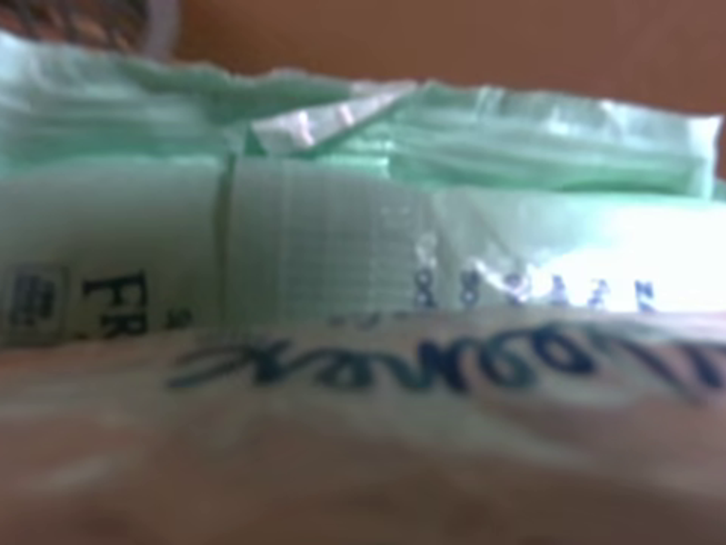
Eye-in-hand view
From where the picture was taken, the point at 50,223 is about 10.6 cm away.
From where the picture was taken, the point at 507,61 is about 53.8 cm away.
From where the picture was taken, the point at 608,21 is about 47.8 cm away.
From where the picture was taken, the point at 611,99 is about 54.9 cm away.
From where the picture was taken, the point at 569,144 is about 15.0 cm away.
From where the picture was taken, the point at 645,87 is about 52.9 cm away.
